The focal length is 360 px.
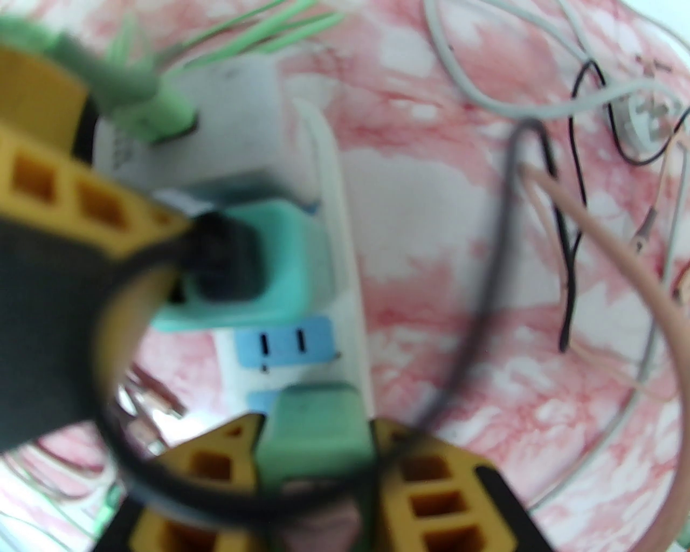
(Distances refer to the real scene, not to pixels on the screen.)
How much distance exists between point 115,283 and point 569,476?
22.6cm

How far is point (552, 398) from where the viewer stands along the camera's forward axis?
0.456 ft

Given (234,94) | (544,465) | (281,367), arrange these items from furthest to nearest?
(544,465), (281,367), (234,94)

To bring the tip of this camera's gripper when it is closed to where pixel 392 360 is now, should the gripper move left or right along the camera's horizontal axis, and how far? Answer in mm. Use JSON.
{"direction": "right", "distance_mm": 26}

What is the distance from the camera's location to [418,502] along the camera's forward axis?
56mm

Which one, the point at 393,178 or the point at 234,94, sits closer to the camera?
the point at 234,94

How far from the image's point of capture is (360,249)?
0.147 m

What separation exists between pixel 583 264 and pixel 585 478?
0.432 ft

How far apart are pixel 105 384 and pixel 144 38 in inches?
7.97

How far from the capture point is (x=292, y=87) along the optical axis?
15.2cm

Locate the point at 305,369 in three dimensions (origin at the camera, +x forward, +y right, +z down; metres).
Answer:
(0.110, -0.006, 0.034)

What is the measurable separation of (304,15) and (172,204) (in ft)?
0.460

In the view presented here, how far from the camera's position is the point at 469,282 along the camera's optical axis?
0.144 m

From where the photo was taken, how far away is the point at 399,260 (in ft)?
0.479

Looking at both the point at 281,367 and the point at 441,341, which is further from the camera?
the point at 441,341

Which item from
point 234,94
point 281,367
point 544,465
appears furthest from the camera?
point 544,465

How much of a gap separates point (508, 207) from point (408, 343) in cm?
7.4

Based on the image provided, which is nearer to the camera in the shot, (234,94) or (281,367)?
(234,94)

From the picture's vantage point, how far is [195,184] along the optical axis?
0.229ft

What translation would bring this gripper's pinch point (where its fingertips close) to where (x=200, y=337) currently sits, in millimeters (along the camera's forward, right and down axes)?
(59, -56, -16)

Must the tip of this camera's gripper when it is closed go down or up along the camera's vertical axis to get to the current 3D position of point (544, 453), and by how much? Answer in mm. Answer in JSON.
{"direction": "down", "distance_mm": 50}

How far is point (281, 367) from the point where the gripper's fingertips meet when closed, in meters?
0.031

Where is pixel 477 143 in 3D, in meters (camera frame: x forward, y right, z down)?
(0.146, 0.069, -0.054)

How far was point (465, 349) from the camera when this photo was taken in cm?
14.3

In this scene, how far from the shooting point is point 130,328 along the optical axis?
48 millimetres

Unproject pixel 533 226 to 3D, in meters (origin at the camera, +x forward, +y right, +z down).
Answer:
(0.143, 0.096, -0.016)

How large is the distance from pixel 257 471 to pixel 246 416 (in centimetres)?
2.3
